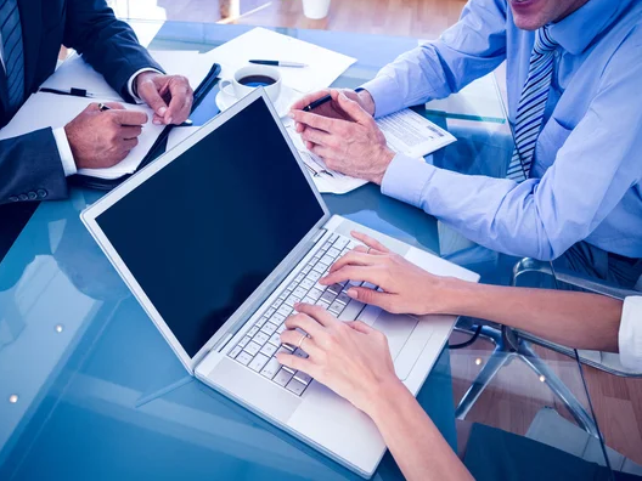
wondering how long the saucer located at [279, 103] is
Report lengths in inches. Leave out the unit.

5.7

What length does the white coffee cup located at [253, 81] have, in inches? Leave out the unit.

4.3

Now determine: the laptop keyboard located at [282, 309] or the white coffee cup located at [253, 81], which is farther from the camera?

white coffee cup

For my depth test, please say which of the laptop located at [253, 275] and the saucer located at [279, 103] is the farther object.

saucer

